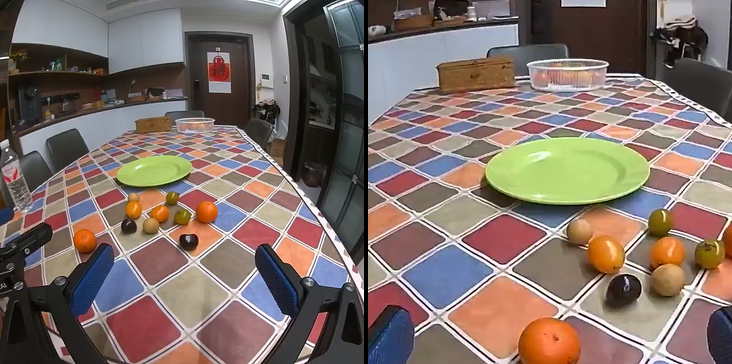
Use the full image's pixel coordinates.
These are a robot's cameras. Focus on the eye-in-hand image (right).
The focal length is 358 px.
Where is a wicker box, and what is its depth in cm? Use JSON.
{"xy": [476, 74], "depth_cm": 108.8}
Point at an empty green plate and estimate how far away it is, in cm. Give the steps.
Pixel: (568, 171)
Edges: (484, 173), (649, 168)
Size in the image = √((649 − 484)² + (173 − 168)²) = 165 px
True size ≈ 22.1 cm
Distance from the camera = focal length × true size / size in the image = 358 × 22.1 / 165 = 48.0 cm
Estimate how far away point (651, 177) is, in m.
0.489
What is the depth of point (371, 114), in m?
1.794
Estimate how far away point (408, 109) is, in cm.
94.7
